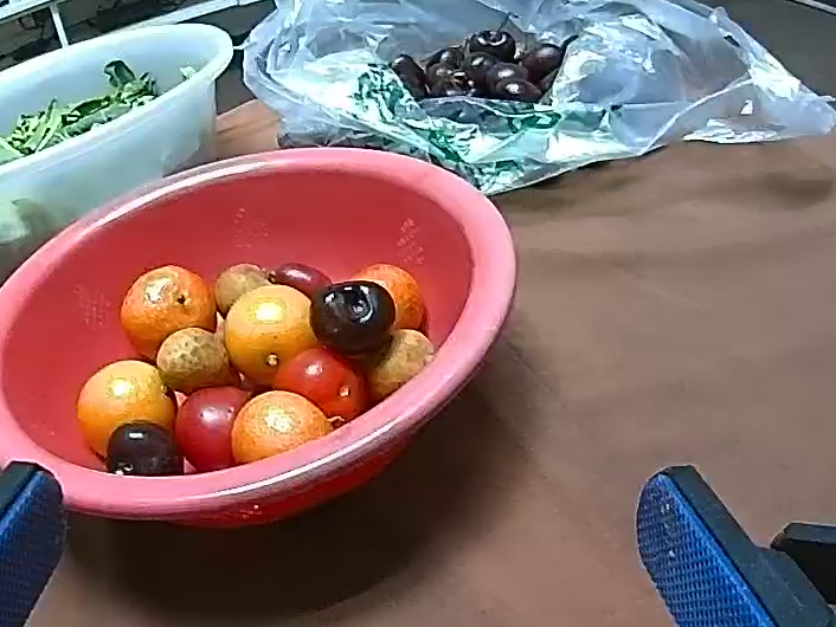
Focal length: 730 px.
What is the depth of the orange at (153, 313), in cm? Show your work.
Physical span ≈ 3.8 cm
Endpoints: (123, 328), (208, 286)
Apparent span = √((208 − 123)² + (328 − 286)²) = 95 px
Depth = focal length × physical span / apparent span = 730 × 3.8 / 95 = 29.2 cm
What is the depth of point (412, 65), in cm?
40.3
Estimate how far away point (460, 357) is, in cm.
19.0
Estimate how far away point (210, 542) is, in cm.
21.9
